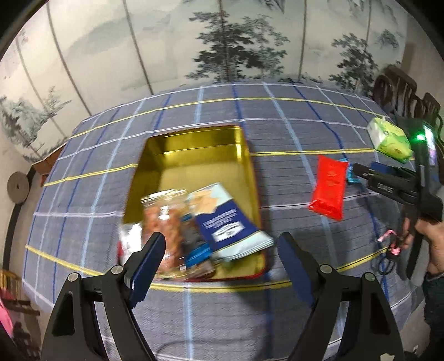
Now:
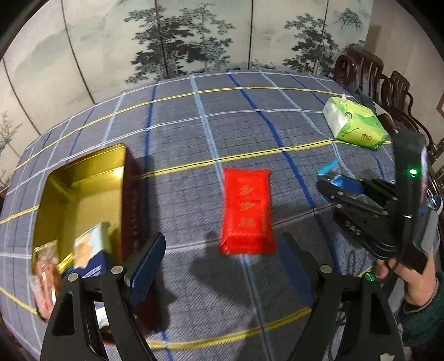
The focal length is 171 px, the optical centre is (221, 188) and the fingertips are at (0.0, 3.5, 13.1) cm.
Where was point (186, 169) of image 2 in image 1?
[281, 155]
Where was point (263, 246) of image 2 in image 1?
[338, 211]
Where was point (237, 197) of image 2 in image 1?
[326, 177]
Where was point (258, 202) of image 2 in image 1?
[338, 183]
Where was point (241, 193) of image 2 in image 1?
[328, 175]
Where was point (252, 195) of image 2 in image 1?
[335, 178]
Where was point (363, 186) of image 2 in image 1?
[395, 170]
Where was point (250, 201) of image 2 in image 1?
[333, 181]
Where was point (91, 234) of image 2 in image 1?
[211, 189]
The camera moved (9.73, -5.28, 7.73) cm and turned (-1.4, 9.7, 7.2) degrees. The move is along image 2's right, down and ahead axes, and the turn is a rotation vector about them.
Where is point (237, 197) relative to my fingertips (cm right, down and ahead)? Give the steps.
Same point in image 1: (326, 177)
Lens distortion: too large to triangulate
Estimated depth ≈ 19.1 cm
Right of the camera = (x - centre x) × depth / focal length = (237 - 221) × 19.1 / 171 = 1.8 cm
Down from the camera = (y - centre y) × depth / focal length = (197 - 188) × 19.1 / 171 = 1.0 cm
From the fingertips = (right, down, depth) - fingertips = (1.8, 1.0, 19.1) - (0.0, 3.5, 13.1) = (1.8, -2.5, 6.0) cm
Between the fingers? no
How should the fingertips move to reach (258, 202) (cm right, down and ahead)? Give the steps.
Same point in image 1: (338, 183)
Lens distortion: too large to triangulate
Estimated depth ≈ 18.7 cm
Right of the camera = (x - centre x) × depth / focal length = (258 - 221) × 18.7 / 171 = 4.0 cm
Down from the camera = (y - centre y) × depth / focal length = (202 - 188) × 18.7 / 171 = 1.5 cm
From the fingertips = (right, down, depth) - fingertips = (4.0, 1.5, 18.7) - (0.0, 3.5, 13.1) = (4.0, -2.0, 5.6) cm
Between the fingers? no
